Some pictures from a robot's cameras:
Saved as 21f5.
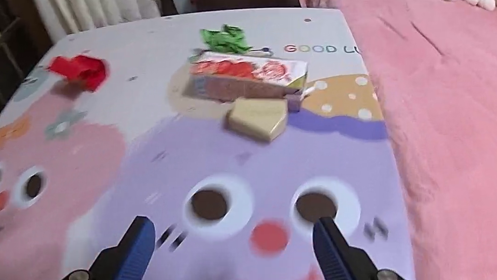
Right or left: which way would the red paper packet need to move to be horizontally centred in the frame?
right
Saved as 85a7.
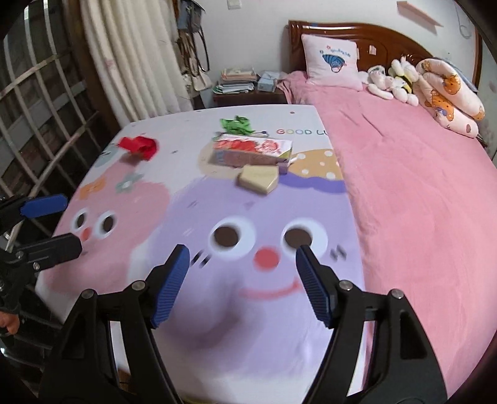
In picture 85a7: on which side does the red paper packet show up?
left
